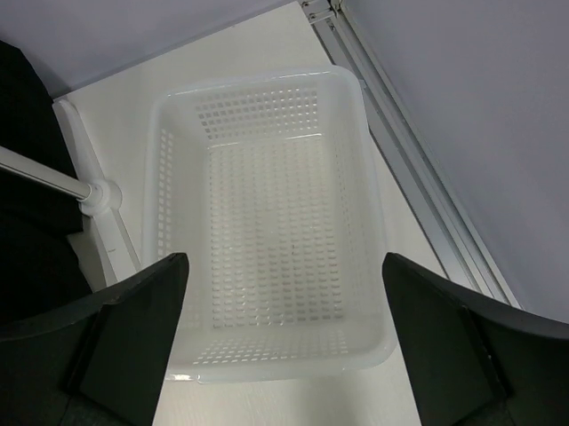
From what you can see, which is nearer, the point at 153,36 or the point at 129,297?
the point at 129,297

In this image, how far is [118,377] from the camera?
0.091 metres

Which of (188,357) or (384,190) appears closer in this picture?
(188,357)

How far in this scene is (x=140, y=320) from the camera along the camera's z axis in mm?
104

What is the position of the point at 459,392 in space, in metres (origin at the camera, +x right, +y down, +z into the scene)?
(0.043, 0.044, 0.086)

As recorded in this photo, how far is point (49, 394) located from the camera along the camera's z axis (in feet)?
0.213

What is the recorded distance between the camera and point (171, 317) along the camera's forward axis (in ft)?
0.426

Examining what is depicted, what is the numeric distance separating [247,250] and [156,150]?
0.567ft

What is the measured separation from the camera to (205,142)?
1.671 feet

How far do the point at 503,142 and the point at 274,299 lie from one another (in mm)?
324

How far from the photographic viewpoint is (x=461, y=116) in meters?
0.431

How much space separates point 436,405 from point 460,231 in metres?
0.414

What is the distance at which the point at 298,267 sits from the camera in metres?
0.461

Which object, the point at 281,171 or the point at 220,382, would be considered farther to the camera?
the point at 281,171

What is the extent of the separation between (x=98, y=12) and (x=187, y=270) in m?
0.545

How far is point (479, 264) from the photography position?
451 mm

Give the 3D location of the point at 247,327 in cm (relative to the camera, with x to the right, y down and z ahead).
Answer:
(-5.2, 14.1, 44.3)
